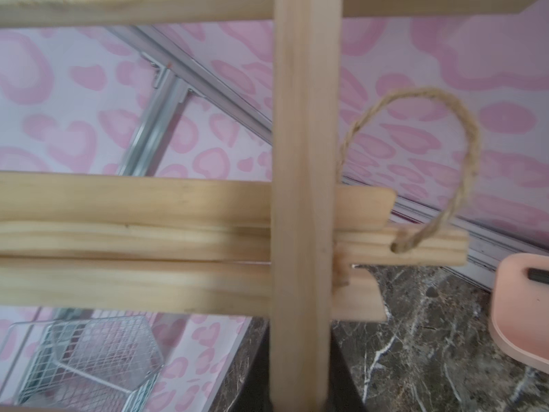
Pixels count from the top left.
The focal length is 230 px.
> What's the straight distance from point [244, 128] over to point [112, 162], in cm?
Around 22.8 cm
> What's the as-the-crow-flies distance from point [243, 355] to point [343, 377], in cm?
Around 61.3 cm
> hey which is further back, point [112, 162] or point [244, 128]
Point [244, 128]
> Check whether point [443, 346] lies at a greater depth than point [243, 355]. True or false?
False
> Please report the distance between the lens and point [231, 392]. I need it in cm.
Around 6.5 cm
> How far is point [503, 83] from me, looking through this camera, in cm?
Around 12.9 cm
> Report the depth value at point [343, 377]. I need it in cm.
Around 6.6 cm
